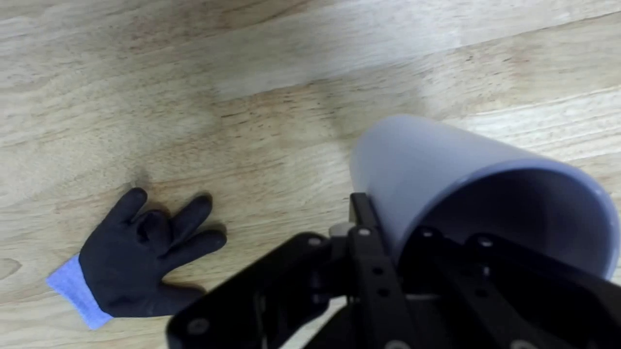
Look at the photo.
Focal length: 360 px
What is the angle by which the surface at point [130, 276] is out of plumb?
Around 82 degrees.
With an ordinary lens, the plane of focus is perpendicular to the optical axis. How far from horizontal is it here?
Around 16 degrees.
